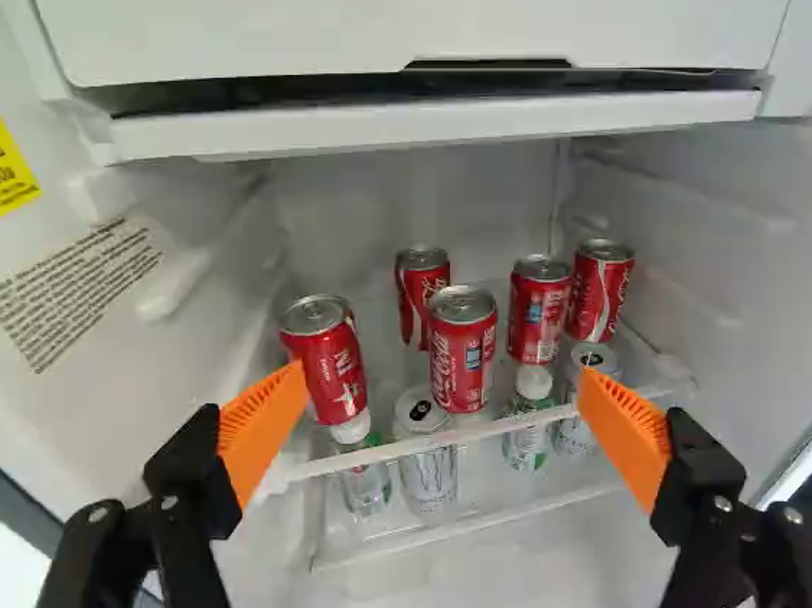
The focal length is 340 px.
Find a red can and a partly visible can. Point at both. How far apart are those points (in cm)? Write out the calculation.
Red can: at (603, 261), depth ≈ 33.4 cm
Partly visible can: at (421, 267), depth ≈ 33.7 cm
Offset across the image ≈ 17.7 cm
Depth offset = 33.7 − 33.4 = 0.3 cm
Total distance = √(offset across the image² + depth offset²) = √(17.7² + 0.3²) = 17.7 cm
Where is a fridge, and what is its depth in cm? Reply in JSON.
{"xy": [168, 225], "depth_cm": 19.2}
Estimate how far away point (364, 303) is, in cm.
50.3
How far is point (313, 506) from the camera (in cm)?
36.7
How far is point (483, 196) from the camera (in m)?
0.473
